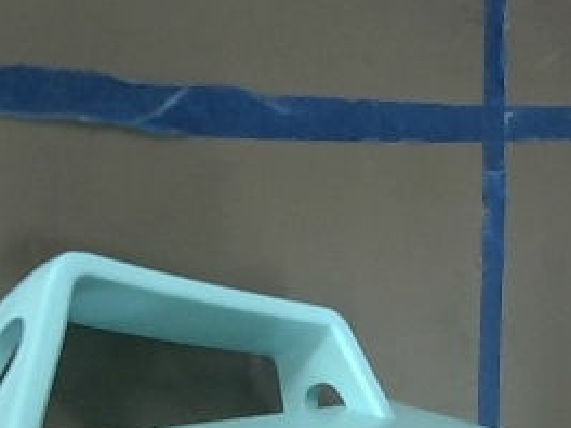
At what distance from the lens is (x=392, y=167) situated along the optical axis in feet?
0.805

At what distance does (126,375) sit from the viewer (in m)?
0.191

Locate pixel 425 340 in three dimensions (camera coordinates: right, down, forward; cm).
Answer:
(3.6, 3.3, 25.6)

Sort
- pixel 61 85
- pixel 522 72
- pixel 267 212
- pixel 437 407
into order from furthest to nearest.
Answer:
pixel 522 72 → pixel 437 407 → pixel 267 212 → pixel 61 85

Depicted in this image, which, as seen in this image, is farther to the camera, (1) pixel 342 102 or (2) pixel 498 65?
(2) pixel 498 65

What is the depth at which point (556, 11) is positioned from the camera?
0.291 meters

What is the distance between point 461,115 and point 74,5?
115mm

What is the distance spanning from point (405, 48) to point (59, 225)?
0.104 m

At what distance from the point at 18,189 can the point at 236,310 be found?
1.76 inches

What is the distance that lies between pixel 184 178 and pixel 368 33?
0.210 ft

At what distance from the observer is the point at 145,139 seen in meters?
0.195

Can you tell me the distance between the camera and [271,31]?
0.713 ft

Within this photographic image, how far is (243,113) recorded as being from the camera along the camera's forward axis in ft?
0.696

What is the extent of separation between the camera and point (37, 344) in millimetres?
150

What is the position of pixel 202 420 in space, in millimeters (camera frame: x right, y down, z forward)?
(-17, 42, 203)

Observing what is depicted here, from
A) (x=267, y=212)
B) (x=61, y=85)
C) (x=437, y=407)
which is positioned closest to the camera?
(x=61, y=85)

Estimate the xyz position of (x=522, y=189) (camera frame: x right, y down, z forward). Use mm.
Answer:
(67, -7, 283)

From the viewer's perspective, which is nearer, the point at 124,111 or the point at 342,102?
the point at 124,111

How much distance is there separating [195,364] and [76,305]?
3.6 centimetres

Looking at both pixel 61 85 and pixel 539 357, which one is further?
pixel 539 357

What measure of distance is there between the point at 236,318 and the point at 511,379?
0.121 m

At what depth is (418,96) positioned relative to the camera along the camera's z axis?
25.1 cm

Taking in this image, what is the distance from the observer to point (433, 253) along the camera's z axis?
0.843ft
